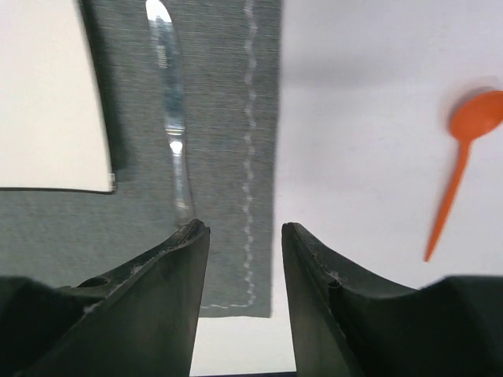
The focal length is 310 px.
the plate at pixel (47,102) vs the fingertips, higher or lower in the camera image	higher
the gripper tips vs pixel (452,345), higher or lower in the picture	higher
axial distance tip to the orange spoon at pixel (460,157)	4.0 inches
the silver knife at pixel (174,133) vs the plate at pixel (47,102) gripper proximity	the silver knife
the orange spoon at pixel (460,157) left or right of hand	right
